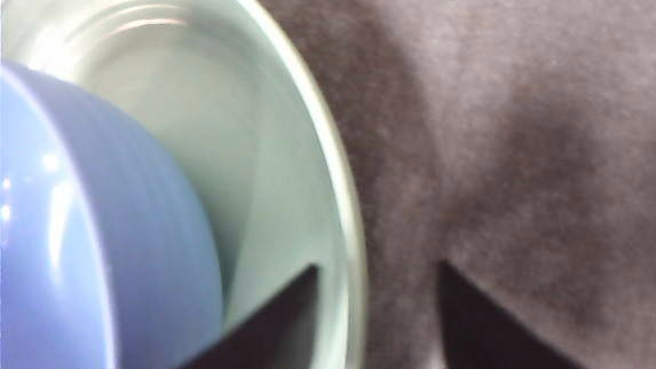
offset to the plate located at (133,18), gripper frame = Left: 3 inches, up: 2 inches, forward: 3 inches
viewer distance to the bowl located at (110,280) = 4 inches
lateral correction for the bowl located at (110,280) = Left: 2 inches
